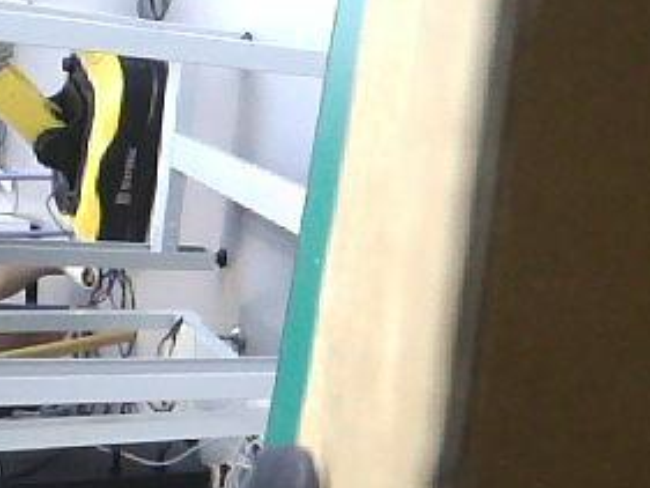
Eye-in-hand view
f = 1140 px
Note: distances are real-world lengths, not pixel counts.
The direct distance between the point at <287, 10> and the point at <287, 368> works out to two hundred eighteen centimetres.
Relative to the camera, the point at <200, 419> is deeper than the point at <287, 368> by one hundred eighty-five centimetres.
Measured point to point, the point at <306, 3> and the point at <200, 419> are ninety-seven centimetres apart.
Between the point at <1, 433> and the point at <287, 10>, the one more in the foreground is the point at <1, 433>.
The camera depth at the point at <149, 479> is two hundred sixty-six centimetres.
